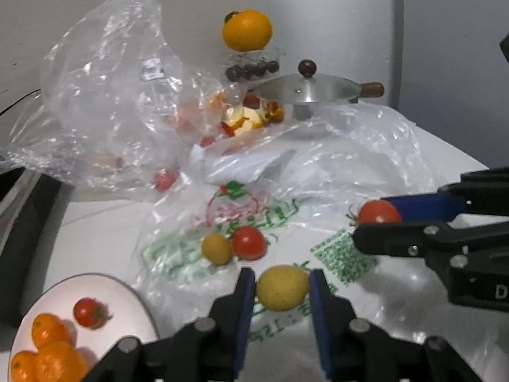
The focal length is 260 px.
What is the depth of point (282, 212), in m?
0.253
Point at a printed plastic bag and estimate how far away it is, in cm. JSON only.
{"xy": [118, 116], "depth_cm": 23.9}
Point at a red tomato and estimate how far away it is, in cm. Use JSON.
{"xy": [250, 245], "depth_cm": 20.6}
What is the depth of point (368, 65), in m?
0.699
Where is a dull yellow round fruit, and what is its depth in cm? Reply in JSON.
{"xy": [282, 287], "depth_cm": 11.3}
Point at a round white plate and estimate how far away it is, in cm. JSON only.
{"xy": [130, 319], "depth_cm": 15.8}
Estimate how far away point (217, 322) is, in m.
0.080
